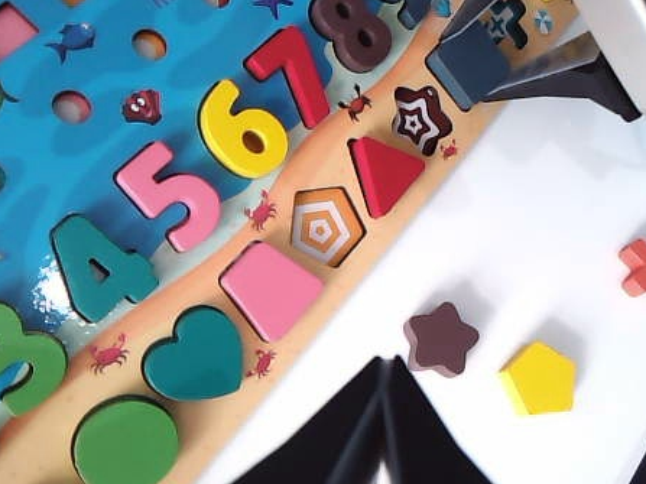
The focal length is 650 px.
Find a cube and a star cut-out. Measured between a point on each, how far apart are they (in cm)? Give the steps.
Cube: at (466, 64), depth ≈ 32.3 cm
Star cut-out: at (421, 119), depth ≈ 32.1 cm
Offset across the image ≈ 3.5 cm
Depth offset = 32.3 - 32.1 = 0.2 cm
Total distance = sqrt(offset across the image^2 + depth offset^2) = sqrt(3.5^2 + 0.2^2) = 3.5 cm
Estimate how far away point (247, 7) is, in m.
0.28
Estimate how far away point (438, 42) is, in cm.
32.6
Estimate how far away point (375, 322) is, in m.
0.30
